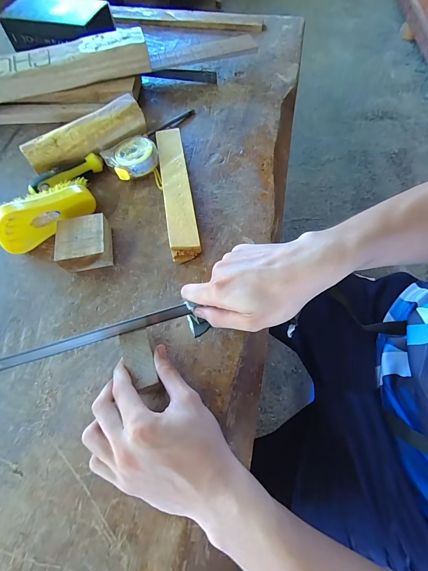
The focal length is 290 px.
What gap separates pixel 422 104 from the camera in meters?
1.431

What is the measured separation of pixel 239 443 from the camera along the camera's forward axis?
0.994ft

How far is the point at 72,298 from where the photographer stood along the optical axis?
1.137 feet

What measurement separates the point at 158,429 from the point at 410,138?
1.714 m

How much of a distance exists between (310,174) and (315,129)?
287 mm

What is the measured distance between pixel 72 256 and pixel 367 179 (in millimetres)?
1368

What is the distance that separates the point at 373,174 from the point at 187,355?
1.373m

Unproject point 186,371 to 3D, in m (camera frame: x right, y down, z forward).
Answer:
(-0.030, 0.091, 0.308)

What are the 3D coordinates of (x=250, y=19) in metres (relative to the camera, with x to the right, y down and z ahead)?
(0.078, -0.564, 0.593)

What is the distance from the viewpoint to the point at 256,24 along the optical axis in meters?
0.586

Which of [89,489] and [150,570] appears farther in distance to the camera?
[89,489]

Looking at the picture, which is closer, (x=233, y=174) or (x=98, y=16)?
(x=233, y=174)

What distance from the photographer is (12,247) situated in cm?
35.5

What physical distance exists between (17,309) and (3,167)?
0.255 metres

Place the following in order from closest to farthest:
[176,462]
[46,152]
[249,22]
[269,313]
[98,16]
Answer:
[176,462], [269,313], [46,152], [98,16], [249,22]

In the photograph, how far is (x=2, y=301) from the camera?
13.63 inches

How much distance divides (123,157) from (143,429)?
346 millimetres

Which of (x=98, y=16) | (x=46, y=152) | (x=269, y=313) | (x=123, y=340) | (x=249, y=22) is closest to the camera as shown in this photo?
(x=269, y=313)

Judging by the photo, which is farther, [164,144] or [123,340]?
[164,144]

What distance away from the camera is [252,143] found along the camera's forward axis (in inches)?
17.62

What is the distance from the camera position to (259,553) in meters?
0.215

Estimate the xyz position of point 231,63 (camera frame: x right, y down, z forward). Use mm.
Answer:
(33, -413, 522)

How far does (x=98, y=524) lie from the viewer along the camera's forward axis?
0.840 feet
